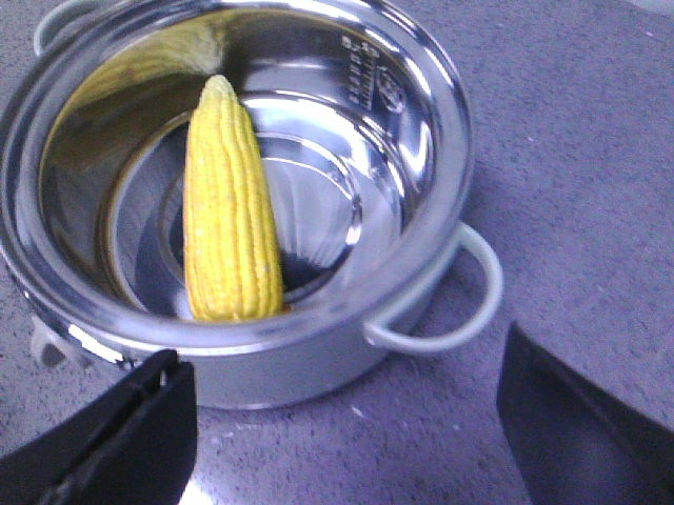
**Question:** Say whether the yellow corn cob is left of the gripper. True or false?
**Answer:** true

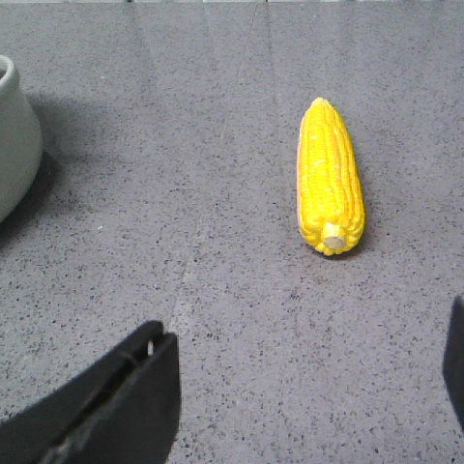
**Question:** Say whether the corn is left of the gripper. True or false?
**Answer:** false

